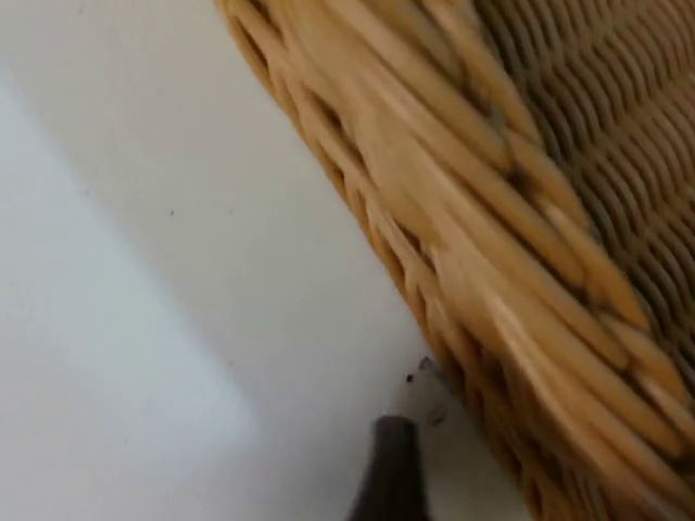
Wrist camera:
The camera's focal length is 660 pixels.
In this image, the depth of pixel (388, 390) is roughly 5.6in.
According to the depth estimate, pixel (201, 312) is 5.0in from the camera.
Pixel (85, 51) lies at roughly 4.9in from the camera.
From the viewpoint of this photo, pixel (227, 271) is 5.1in away.
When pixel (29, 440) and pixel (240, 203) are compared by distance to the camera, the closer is pixel (29, 440).
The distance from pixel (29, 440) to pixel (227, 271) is 1.7in.
